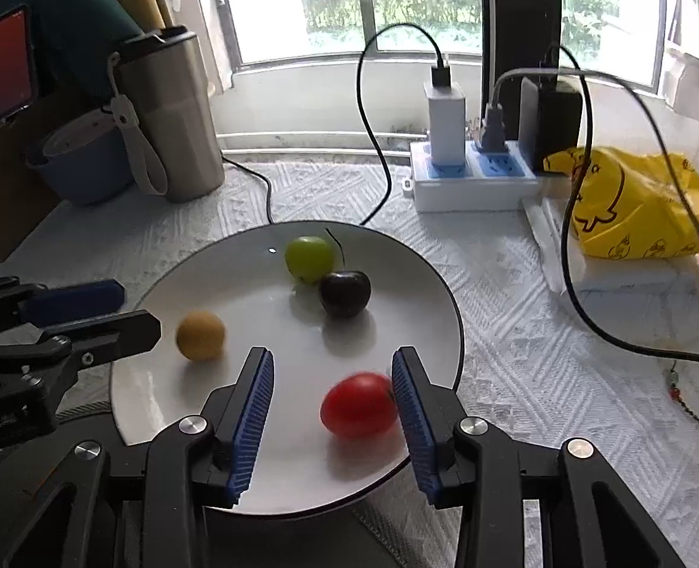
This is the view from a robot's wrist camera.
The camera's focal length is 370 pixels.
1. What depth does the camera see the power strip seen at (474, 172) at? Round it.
25 cm
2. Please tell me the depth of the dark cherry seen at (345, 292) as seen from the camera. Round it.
19 cm
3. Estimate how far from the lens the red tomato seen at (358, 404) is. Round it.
14 cm
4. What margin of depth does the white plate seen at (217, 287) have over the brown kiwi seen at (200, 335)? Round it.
4 cm
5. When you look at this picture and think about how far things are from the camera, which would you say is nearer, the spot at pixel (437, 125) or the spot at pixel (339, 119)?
The spot at pixel (437, 125)
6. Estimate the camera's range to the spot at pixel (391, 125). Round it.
166 cm
